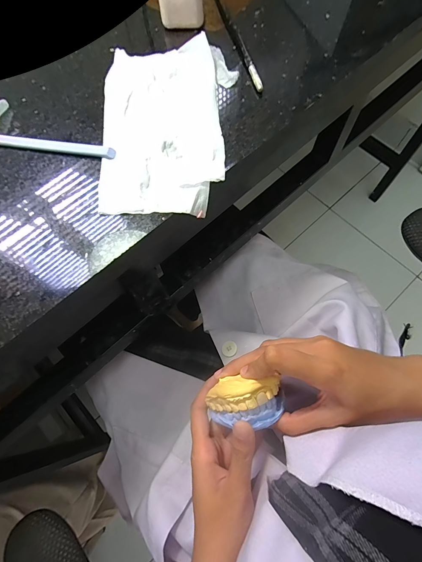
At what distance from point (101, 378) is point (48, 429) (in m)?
0.669

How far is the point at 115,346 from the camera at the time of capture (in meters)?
0.317

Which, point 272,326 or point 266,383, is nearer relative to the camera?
point 266,383

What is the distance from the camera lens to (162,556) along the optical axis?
9.50 inches

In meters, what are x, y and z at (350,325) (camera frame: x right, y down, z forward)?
(0.153, 0.052, 0.303)

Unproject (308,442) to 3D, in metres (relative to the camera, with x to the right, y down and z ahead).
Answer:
(0.077, 0.129, 0.207)

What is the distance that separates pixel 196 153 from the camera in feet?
0.792

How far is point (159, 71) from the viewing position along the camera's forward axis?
275 millimetres

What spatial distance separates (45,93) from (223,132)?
0.167 meters

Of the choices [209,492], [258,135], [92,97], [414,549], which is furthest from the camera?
[92,97]

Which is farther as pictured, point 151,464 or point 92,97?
point 151,464

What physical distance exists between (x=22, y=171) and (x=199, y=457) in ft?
0.904

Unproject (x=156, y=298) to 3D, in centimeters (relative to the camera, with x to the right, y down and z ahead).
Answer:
(-5.8, 2.2, 30.4)

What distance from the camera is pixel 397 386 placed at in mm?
204

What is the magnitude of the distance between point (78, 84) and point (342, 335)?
354 millimetres

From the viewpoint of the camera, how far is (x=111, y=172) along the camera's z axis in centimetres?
23.5

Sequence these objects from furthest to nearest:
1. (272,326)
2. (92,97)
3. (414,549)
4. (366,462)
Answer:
(272,326)
(92,97)
(366,462)
(414,549)

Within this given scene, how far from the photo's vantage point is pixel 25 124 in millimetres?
263

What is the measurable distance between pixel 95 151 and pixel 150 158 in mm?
46

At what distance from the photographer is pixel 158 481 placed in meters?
0.284

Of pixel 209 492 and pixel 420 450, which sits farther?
pixel 209 492

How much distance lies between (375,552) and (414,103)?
4.308 ft

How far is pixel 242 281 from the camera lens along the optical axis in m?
0.402
